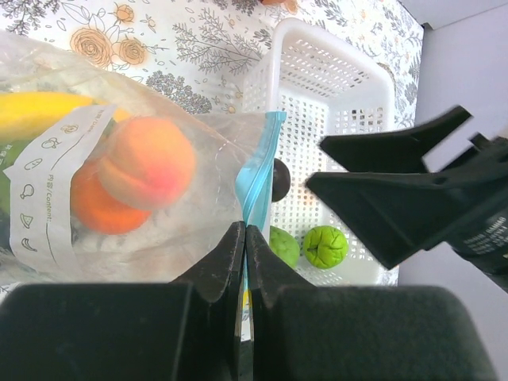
[request] Someone meant to say 'the left one' of the green lime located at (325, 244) and the yellow banana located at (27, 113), as the camera sees them, but said 'the right one' by mistake. Which did they intend, the green lime or the yellow banana?
[reply] the yellow banana
[request] If the image were rotated 180 degrees, which side would the yellow banana be on, right or left?
[reply] right
[request] If your eyes travel down the frame, which of the green lime or the yellow banana is the final one they meet?
[reply] the green lime
[request] A robot reported the green lime as the less distant object compared with the yellow banana. Was that report accurate?
[reply] no
